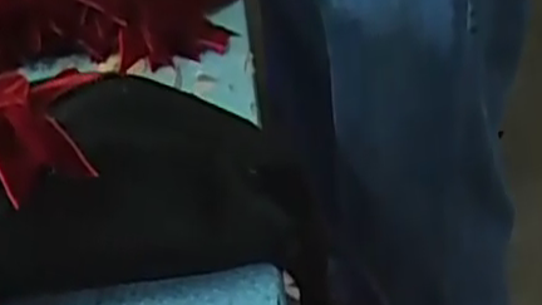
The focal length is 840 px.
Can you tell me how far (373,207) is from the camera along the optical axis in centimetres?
78.2

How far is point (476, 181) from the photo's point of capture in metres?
0.88

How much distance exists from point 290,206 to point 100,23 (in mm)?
208

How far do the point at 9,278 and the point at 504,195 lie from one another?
645 mm

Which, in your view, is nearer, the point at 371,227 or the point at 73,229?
the point at 73,229

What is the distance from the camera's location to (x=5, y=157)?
396 millimetres

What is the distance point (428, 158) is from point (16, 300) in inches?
18.52

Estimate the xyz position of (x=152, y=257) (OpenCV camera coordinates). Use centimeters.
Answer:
(-6.1, 5.4, 43.2)

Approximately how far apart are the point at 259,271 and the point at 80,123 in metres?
0.12

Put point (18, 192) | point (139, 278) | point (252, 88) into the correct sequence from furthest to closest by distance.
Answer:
point (252, 88) > point (139, 278) > point (18, 192)

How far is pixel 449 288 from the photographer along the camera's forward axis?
94.6cm

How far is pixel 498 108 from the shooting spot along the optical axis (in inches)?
33.89

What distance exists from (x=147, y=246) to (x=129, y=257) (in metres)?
0.01

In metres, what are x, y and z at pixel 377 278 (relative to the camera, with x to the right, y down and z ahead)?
(0.108, 0.128, 0.856)

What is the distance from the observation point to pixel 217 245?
466 mm

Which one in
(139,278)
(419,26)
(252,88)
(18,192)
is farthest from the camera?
(419,26)

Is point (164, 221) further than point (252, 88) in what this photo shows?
No

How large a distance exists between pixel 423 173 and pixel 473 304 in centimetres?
26.8

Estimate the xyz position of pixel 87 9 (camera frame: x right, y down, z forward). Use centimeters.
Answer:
(-14.3, -11.2, 65.7)

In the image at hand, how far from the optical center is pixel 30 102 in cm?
43.2

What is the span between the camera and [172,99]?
0.51 metres

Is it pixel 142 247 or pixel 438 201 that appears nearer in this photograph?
pixel 142 247

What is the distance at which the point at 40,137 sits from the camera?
40.5 centimetres
